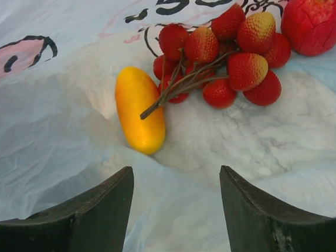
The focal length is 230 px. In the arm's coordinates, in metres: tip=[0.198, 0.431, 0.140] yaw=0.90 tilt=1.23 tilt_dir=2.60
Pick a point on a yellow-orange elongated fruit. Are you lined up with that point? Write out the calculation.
Yellow-orange elongated fruit: at (139, 109)
Going straight down, the gripper lands at: (217, 192)
Error right in the picture: about -0.070 m
Error up in the picture: about 0.088 m
Picture right, in the arm's axes = (cos(yaw), sin(yaw)) = (cos(0.90), sin(0.90)) = (0.622, 0.783)
Picture up, in the arm's axes = (-sin(yaw), cos(yaw)) = (-0.783, 0.622)
Move = error right * picture right + error up * picture up = -0.070 * (0.622, 0.783) + 0.088 * (-0.783, 0.622) = (-0.112, 0.000) m
Goal = tip + move = (0.198, 0.431) + (-0.112, 0.000) = (0.086, 0.431) m
Distance to move = sqrt((-0.112)^2 + 0.000^2) = 0.112 m
Lined up (within 0.02 m)? 0.112 >= 0.02, so no
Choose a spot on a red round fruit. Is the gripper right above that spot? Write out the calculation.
Red round fruit: at (316, 23)
Going straight down, the gripper lands at: (217, 192)
Error right in the picture: about 0.117 m
Error up in the picture: about 0.144 m
Picture right, in the arm's axes = (cos(yaw), sin(yaw)) = (cos(0.90), sin(0.90)) = (0.622, 0.783)
Picture up, in the arm's axes = (-sin(yaw), cos(yaw)) = (-0.783, 0.622)
Move = error right * picture right + error up * picture up = 0.117 * (0.622, 0.783) + 0.144 * (-0.783, 0.622) = (-0.040, 0.181) m
Goal = tip + move = (0.198, 0.431) + (-0.040, 0.181) = (0.158, 0.612) m
Distance to move = sqrt((-0.040)^2 + 0.181^2) = 0.185 m
Lined up (within 0.02 m)? 0.185 >= 0.02, so no
